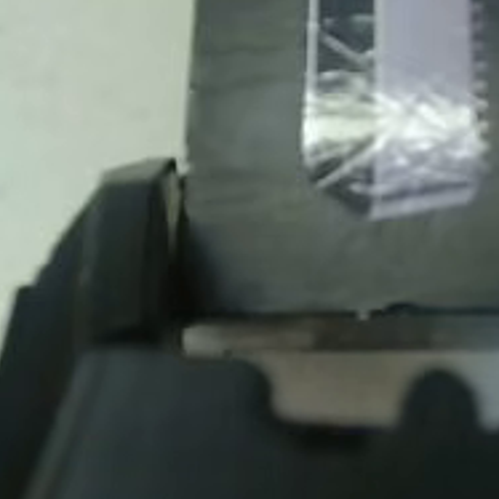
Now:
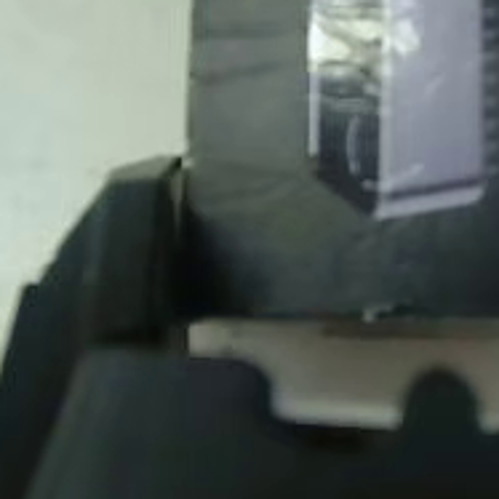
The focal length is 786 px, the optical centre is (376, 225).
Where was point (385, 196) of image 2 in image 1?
moved
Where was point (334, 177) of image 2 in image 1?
moved
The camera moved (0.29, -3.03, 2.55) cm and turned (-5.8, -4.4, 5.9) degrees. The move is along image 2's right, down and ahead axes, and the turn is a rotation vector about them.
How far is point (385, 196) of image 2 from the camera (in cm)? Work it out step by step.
Match in image 1: it moved, so can't triangulate
Depth by eye ≈ 9.8 cm
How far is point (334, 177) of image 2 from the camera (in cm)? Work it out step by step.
Match in image 1: it moved, so can't triangulate
Depth by eye ≈ 9.9 cm
